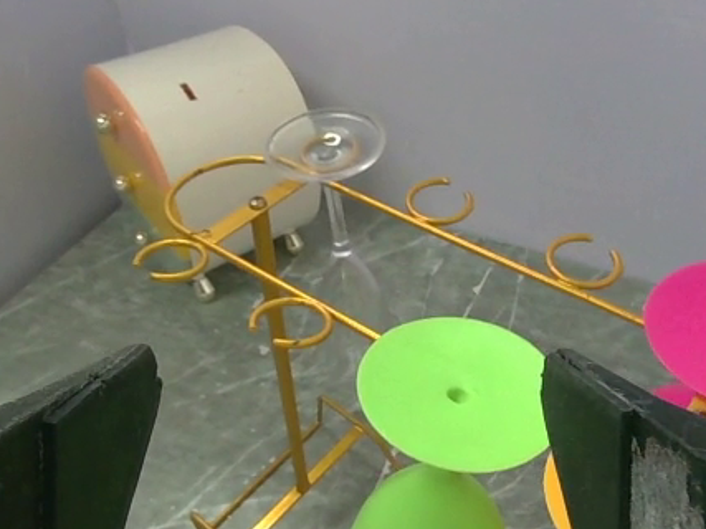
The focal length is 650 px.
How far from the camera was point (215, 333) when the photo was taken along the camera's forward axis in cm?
72.6

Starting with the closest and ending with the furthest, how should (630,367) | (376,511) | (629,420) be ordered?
(629,420)
(376,511)
(630,367)

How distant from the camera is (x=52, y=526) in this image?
98mm

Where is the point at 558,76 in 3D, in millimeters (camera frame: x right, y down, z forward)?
(205, -187, 646)

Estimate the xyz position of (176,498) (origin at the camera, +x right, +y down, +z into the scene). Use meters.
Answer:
(-0.159, 0.210, 0.582)

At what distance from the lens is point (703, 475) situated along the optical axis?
0.258 feet

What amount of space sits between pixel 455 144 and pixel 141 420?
0.663 meters

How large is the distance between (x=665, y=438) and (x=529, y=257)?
71.8 cm

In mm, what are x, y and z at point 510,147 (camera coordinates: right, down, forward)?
(176, -130, 724)

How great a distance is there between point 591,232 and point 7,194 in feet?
2.267

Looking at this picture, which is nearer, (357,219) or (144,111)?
(144,111)

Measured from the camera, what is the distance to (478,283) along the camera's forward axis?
75.7cm

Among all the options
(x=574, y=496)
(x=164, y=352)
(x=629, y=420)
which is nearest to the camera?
(x=629, y=420)

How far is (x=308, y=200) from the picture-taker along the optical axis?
741 millimetres

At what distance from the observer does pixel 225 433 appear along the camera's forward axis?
62.8cm

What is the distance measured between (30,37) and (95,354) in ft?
1.230

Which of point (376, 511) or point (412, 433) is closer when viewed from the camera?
point (412, 433)

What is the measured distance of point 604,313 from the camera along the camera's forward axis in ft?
2.333

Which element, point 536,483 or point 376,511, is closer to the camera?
point 376,511

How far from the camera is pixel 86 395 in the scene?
4.38 inches

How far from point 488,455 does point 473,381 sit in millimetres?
36

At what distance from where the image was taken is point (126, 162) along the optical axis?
27.30 inches

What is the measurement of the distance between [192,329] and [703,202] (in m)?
0.562
